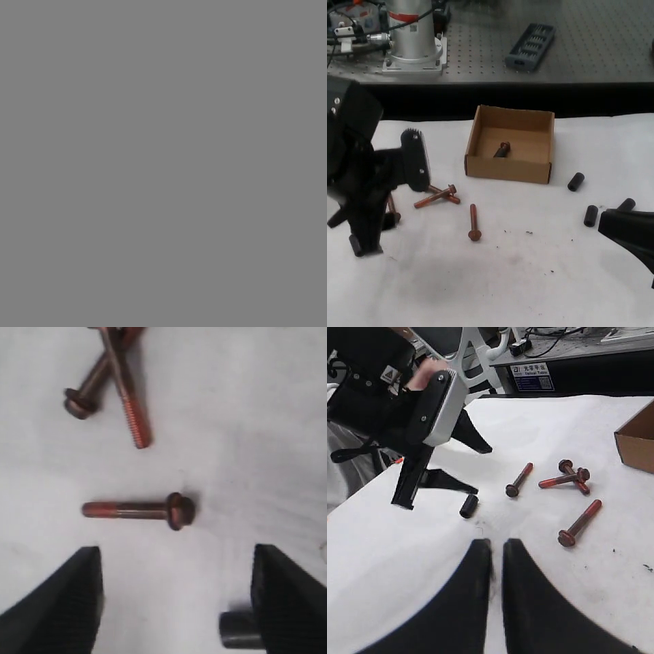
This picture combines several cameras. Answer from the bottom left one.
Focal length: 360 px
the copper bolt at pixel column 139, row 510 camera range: 21.2 centimeters
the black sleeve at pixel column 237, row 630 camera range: 19.2 centimeters
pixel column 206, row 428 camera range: 19.3 centimeters
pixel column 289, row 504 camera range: 18.4 centimeters
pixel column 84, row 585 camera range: 9.5 centimeters
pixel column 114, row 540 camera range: 23.4 centimeters
